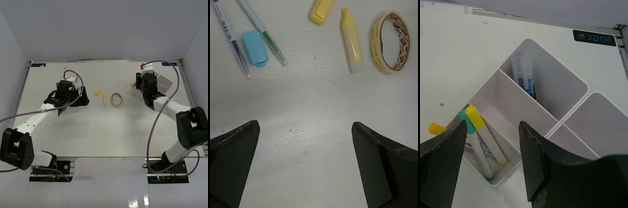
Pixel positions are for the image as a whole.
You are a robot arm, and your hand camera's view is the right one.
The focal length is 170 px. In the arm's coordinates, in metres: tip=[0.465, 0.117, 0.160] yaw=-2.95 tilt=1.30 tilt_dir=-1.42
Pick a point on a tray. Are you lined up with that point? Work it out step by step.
Tray: pixel (558, 64)
Where the gripper would land, going straight down: (487, 141)
Offset right in the picture: about 0.074 m
Offset up in the picture: about 0.077 m
Picture right, in the arm's axes = (cos(yaw), sin(yaw)) = (cos(-2.95), sin(-2.95)) = (-0.982, -0.190)
Picture up, in the arm's axes = (-sin(yaw), cos(yaw)) = (0.190, -0.982)
Move = offset right * picture right + offset up * picture up = 0.074 * (-0.982, -0.190) + 0.077 * (0.190, -0.982) = (-0.058, -0.090) m
Goal = tip + move = (0.465, 0.117) + (-0.058, -0.090) = (0.407, 0.027) m
Length of the move = sqrt((-0.058)^2 + (-0.090)^2) = 0.107 m
Lined up (within 0.02 m)? 0.107 >= 0.02, so no
